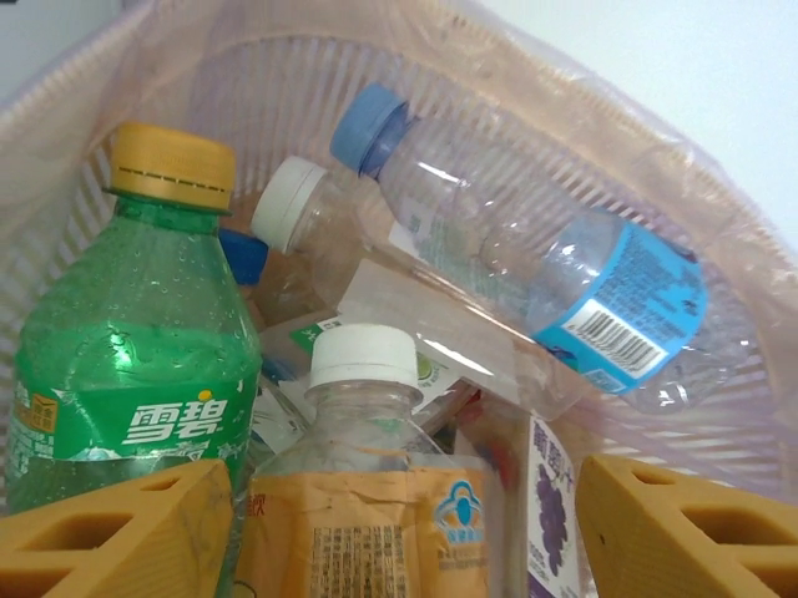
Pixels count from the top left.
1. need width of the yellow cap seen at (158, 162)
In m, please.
0.017 m
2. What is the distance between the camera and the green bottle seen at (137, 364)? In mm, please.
116 mm
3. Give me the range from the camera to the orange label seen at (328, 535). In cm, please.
10.3 cm
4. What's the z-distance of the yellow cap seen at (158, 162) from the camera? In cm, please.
11.8 cm
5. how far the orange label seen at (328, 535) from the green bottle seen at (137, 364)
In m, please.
0.060 m
